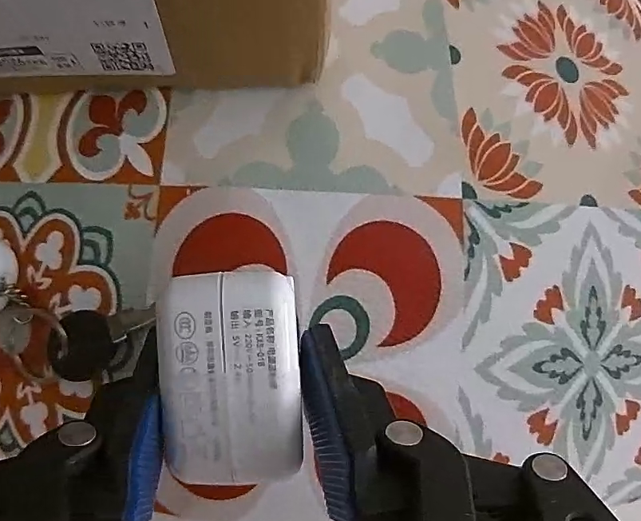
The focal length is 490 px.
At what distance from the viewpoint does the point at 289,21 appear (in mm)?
108

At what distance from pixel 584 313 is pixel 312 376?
0.09m

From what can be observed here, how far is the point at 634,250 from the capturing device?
143mm

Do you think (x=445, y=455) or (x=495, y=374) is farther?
(x=495, y=374)

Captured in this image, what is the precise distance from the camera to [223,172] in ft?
0.47

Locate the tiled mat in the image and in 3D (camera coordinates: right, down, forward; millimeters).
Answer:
(591, 145), at (95, -36, 148)

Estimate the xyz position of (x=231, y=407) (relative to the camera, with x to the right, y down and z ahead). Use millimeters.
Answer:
(-16, 29, 92)

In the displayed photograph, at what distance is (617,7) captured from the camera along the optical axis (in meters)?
0.16

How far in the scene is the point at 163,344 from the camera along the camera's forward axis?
0.09m

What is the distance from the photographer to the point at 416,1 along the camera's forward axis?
0.15 m

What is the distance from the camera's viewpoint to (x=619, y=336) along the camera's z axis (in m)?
0.14

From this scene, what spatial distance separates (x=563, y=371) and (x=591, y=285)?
0.03m

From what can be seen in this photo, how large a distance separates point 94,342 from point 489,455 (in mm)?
120

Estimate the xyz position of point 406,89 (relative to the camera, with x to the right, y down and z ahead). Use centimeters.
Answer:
(2.9, -5.3, 14.9)

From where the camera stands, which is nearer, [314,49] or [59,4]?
[59,4]

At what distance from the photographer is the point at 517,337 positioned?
0.14 metres

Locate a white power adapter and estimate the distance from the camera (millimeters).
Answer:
(231, 378), 92 millimeters

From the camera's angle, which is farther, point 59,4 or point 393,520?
point 59,4

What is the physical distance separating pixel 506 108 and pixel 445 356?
81mm
